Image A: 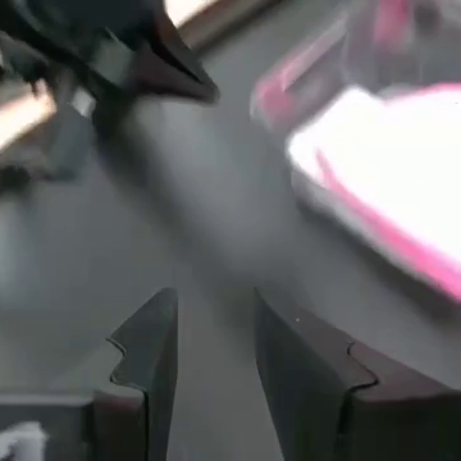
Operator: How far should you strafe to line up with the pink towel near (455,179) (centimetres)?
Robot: From here, 18.4 centimetres to the right.
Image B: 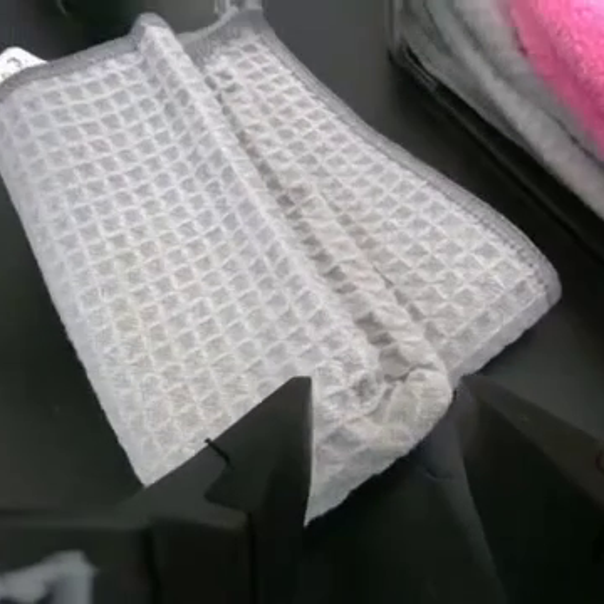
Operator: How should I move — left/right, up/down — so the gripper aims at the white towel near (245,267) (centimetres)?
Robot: Move the gripper 3.6 centimetres to the left and 1.0 centimetres up.
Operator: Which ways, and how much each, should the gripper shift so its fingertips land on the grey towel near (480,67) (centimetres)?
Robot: Travel 4.0 centimetres to the right, 6.6 centimetres up and 10.4 centimetres forward.
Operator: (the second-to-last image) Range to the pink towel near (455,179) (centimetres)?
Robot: That's 28.4 centimetres.
